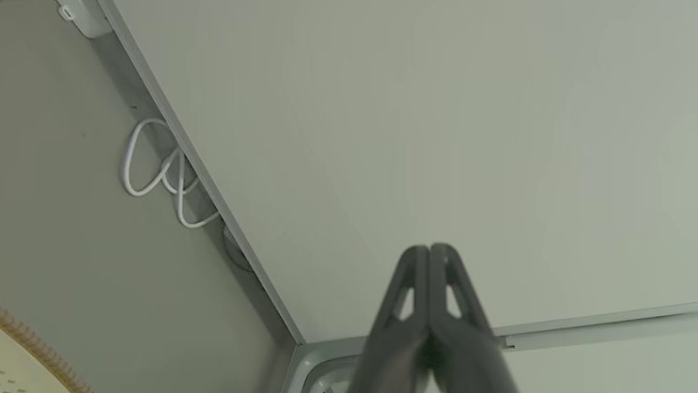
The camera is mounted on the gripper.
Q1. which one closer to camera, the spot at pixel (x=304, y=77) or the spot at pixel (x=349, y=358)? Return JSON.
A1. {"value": "spot at pixel (x=304, y=77)"}

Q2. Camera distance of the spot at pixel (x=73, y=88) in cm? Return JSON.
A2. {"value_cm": 70.6}

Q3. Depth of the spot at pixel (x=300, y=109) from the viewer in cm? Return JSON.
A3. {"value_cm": 71.3}

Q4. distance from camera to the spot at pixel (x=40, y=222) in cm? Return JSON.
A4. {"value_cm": 61.9}

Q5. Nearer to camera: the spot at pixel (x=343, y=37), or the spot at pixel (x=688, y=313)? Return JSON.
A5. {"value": "spot at pixel (x=343, y=37)"}

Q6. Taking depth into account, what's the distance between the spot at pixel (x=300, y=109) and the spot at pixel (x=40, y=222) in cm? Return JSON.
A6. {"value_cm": 34.9}

